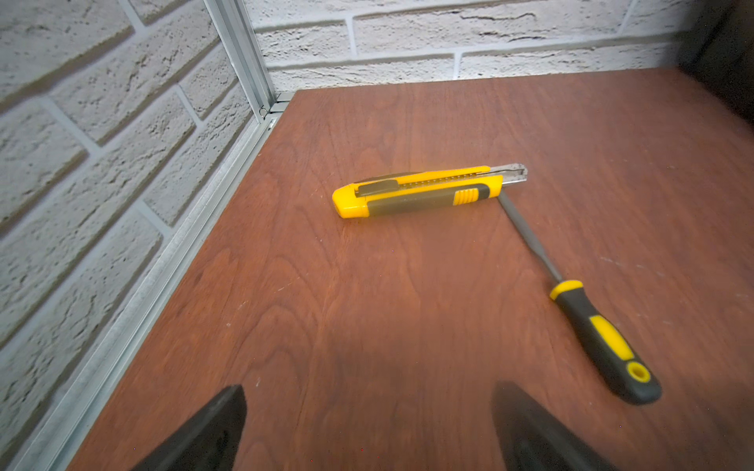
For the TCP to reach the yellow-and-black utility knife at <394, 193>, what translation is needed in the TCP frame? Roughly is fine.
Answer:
Right: 2 centimetres, up: 2 centimetres, forward: 14 centimetres.
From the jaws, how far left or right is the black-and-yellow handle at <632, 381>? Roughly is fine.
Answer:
Right: 12 centimetres.
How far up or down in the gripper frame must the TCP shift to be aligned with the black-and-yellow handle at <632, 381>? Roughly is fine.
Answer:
Down: 2 centimetres.
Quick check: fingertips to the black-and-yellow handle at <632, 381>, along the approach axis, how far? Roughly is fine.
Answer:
Roughly 2 centimetres.
